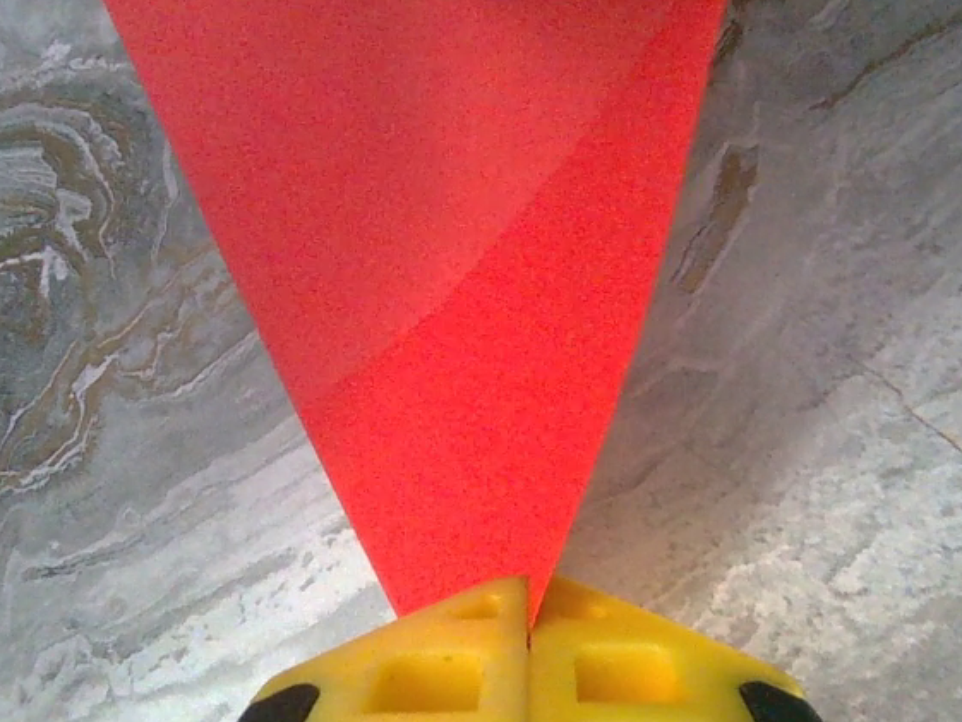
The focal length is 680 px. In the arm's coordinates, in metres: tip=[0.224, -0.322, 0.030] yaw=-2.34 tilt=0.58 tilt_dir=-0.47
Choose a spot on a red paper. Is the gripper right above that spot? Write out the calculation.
Red paper: pixel (429, 143)
Where the gripper would land: (542, 592)
Offset right in the image ≈ -0.018 m
Offset up in the image ≈ 0.075 m
Image right, in the arm's axes = (cos(yaw), sin(yaw)) = (cos(-2.34), sin(-2.34)) = (-0.696, -0.718)
Image up, in the arm's axes = (-sin(yaw), cos(yaw)) = (0.718, -0.696)
Move = offset right * image right + offset up * image up = -0.018 * (-0.696, -0.718) + 0.075 * (0.718, -0.696) = (0.066, -0.039) m
Target = tip + move = (0.224, -0.322) + (0.066, -0.039) = (0.290, -0.361) m
Length of the move = sqrt(0.066^2 + (-0.039)^2) = 0.077 m
Lined up (within 0.02 m)? 0.077 >= 0.02, so no
